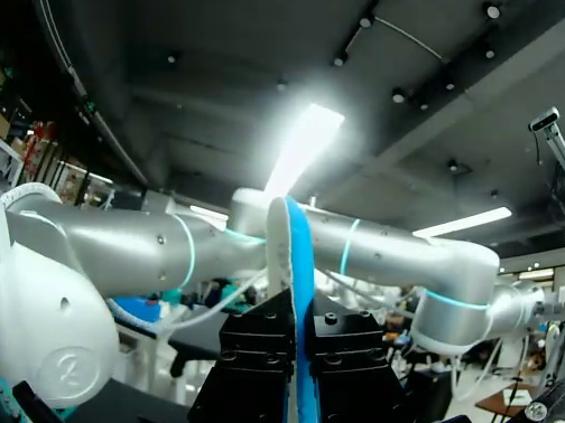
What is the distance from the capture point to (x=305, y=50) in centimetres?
149.9

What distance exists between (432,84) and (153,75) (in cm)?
267.3

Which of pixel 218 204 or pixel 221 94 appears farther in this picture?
pixel 218 204

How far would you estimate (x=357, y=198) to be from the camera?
133.56 inches

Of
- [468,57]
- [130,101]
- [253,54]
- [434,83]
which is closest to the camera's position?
[468,57]

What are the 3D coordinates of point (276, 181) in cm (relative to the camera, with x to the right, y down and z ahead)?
(-7.5, -35.9, 286.1)

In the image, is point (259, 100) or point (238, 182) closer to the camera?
point (259, 100)

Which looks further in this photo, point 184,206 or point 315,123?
point 184,206

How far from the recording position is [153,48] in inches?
63.74

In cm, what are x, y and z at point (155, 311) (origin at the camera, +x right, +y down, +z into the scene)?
(-85.4, 66.2, 131.0)

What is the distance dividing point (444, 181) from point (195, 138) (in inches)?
127.28

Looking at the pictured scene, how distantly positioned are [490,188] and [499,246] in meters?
2.55

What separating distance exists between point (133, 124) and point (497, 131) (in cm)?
419.8

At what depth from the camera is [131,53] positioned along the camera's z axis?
5.432ft

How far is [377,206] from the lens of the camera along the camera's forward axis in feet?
11.33

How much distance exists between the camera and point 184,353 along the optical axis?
1.07 meters

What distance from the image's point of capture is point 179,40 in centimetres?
153.8

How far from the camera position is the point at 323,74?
1.67 m

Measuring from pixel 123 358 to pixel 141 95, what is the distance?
2.70 meters

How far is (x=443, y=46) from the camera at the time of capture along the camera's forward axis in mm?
1047

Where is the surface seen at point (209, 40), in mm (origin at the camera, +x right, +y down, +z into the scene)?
(-643, -1411, 1529)

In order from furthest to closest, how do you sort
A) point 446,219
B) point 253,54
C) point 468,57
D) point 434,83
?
1. point 446,219
2. point 253,54
3. point 434,83
4. point 468,57

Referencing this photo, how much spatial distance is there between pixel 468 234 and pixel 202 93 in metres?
4.73
